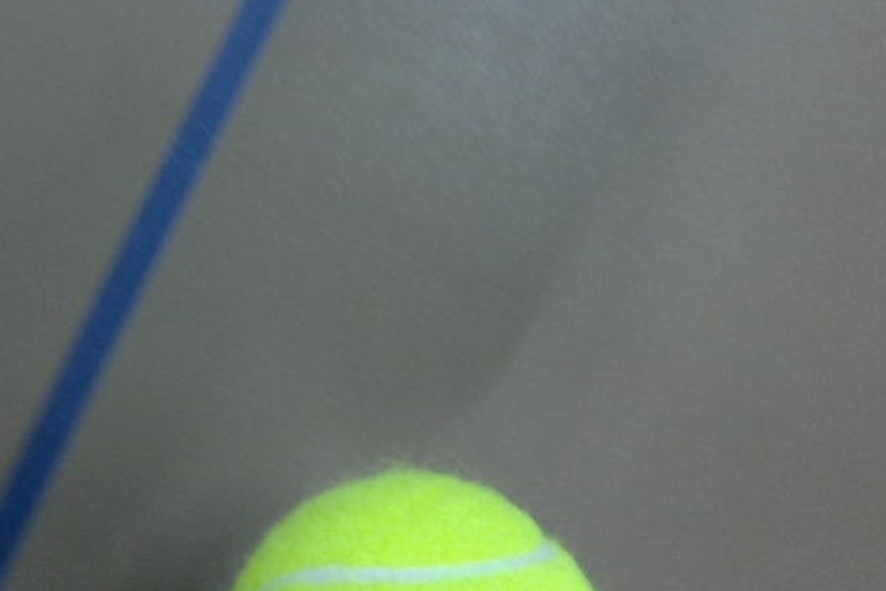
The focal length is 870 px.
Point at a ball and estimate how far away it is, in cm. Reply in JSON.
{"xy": [403, 561], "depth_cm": 12.7}
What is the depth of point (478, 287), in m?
0.26
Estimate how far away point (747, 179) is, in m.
0.26
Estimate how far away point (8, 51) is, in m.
0.25
